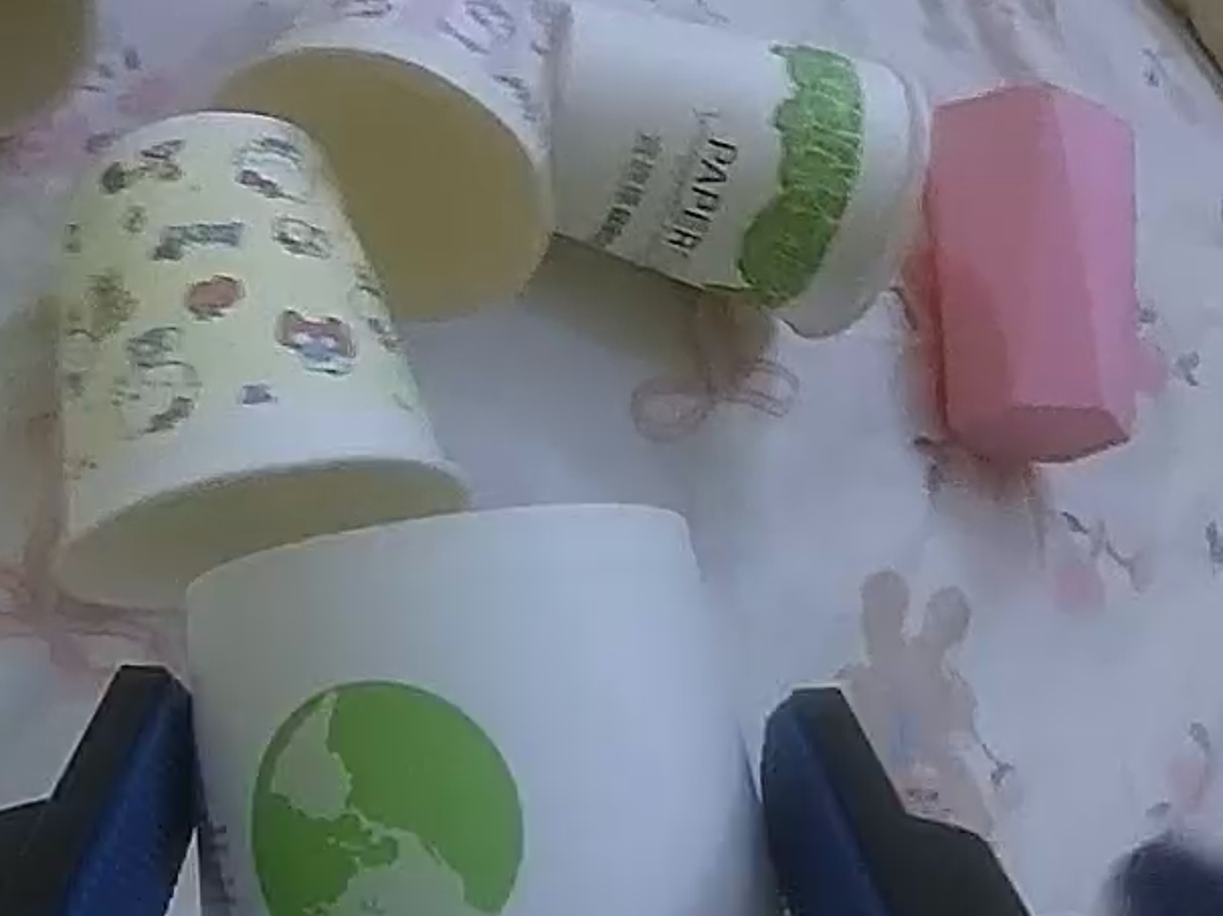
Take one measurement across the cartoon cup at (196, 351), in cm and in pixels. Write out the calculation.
True span ~ 5.4 cm
Opposite edges: (61, 396), (378, 291)
Span in pixels = sqrt((378 - 61)**2 + (396 - 291)**2) = 334 px
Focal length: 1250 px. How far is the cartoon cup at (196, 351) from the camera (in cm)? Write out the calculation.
Depth = focal length * true span / span in pixels = 1250 * 5.4 / 334 = 20.2 cm
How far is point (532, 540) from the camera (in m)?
0.104
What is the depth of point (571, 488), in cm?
27.3
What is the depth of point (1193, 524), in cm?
35.1
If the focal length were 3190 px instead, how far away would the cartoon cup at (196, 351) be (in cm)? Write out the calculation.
Depth = focal length * true span / span in pixels = 3190 * 5.4 / 334 = 51.6 cm
